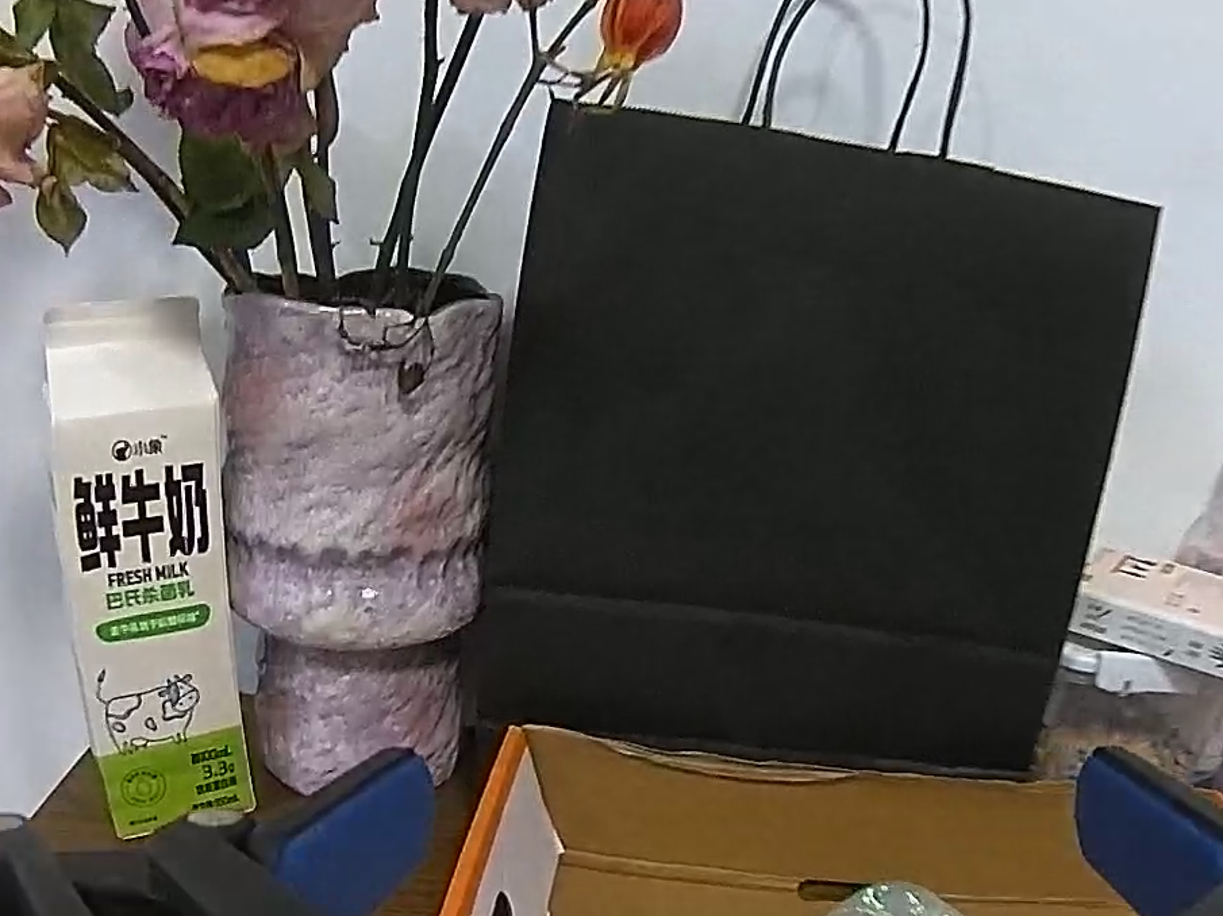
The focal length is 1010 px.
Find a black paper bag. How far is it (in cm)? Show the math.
Location: (810, 420)
Edge pixels: (752, 754), (856, 147)
Span in the image = √((856 - 752)² + (754 - 147)²) = 616 px
Physical span ≈ 26.3 cm
Distance from the camera = focal length × physical span / span in the image = 1010 × 26.3 / 616 = 43.1 cm
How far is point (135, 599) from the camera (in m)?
0.357
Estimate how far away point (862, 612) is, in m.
0.429
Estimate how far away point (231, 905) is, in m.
0.075
